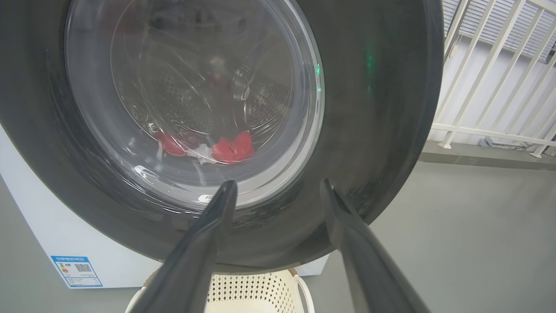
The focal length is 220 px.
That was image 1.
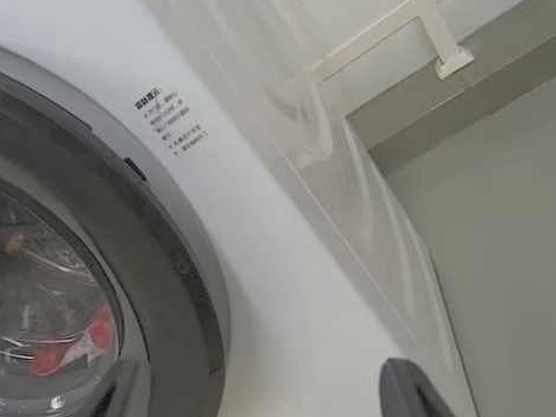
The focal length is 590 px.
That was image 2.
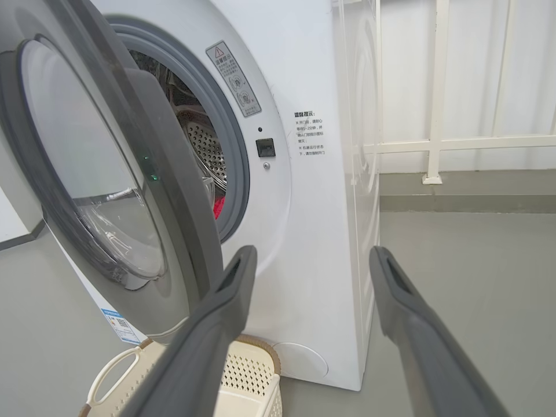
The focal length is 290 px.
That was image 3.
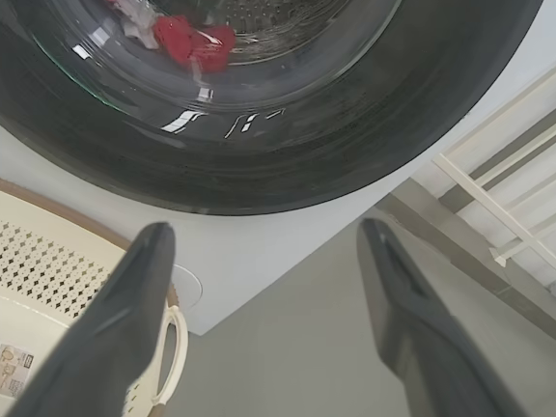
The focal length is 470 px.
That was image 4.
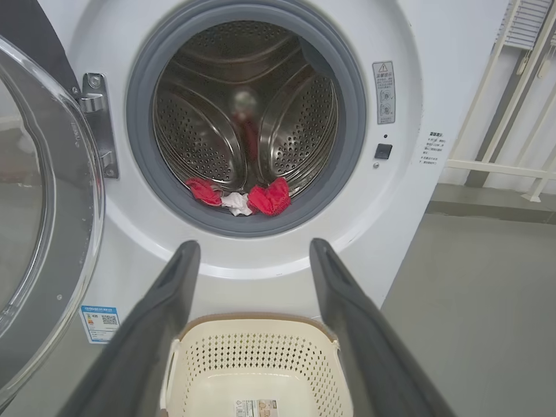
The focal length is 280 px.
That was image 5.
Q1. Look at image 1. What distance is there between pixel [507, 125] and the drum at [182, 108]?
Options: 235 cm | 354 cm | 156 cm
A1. 235 cm

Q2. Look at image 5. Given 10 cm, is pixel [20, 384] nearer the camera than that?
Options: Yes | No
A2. No

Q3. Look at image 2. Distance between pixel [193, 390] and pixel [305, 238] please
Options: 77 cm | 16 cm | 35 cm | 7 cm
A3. 16 cm

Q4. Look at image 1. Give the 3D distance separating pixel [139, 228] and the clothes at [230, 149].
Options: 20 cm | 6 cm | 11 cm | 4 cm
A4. 20 cm

